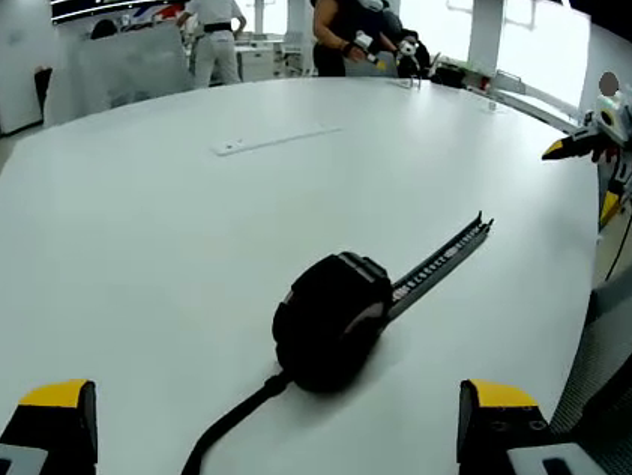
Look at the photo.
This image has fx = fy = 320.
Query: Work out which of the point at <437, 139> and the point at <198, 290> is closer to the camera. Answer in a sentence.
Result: The point at <198, 290> is nearer.
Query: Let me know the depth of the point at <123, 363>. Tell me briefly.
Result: Depth: 20.5 cm.
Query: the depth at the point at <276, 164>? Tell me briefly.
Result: Close to 51.9 cm.
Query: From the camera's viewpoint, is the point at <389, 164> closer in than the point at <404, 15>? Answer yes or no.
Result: Yes.
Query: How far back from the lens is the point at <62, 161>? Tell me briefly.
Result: Roughly 49.9 cm.
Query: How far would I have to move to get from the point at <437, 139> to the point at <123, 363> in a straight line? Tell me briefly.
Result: Roughly 79.9 cm in a straight line.
